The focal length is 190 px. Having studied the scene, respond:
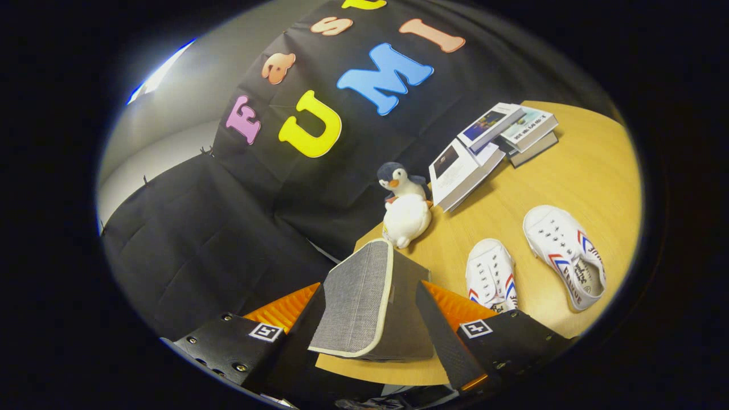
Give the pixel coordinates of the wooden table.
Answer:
(592, 171)

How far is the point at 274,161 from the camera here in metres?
0.947

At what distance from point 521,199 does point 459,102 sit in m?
0.574

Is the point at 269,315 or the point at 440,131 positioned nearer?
the point at 269,315

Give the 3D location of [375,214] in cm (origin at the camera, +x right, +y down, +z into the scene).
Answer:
(2.9, 1.7, 101.3)

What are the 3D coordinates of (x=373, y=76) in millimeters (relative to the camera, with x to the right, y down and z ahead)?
(16, -676, 599)

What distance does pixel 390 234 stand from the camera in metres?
0.582

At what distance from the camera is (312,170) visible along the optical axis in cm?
93.5

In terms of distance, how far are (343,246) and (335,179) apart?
51.3cm

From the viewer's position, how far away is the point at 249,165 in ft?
3.254

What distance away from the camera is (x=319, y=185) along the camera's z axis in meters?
0.979

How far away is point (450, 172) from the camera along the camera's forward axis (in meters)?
0.501

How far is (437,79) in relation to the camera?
550mm

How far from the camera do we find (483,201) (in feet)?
1.395

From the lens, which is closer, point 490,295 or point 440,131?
point 490,295

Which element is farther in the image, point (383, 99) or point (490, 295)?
point (383, 99)

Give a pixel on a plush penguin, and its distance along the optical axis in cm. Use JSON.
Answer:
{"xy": [409, 188], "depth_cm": 63.2}

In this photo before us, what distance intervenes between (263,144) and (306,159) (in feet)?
1.034

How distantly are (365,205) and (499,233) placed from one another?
2.412ft
